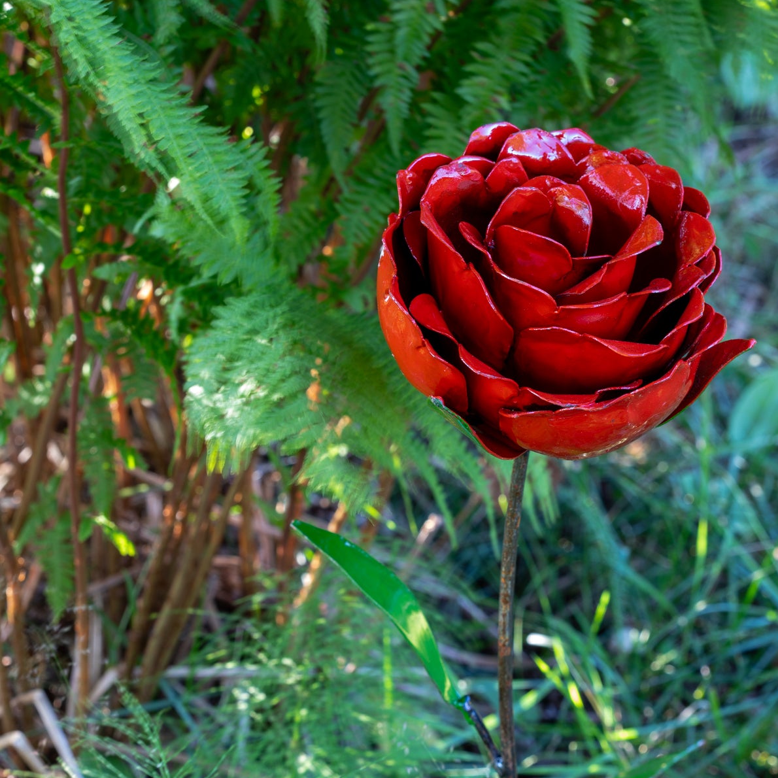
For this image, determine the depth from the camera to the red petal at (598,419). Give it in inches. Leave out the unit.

20.5

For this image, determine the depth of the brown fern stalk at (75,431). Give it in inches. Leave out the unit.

30.1

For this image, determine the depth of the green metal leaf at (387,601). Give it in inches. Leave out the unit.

23.3

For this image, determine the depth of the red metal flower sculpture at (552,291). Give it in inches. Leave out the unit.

21.5

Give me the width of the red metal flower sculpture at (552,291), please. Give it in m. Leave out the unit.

0.133

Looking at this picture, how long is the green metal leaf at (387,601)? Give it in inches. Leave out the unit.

3.9

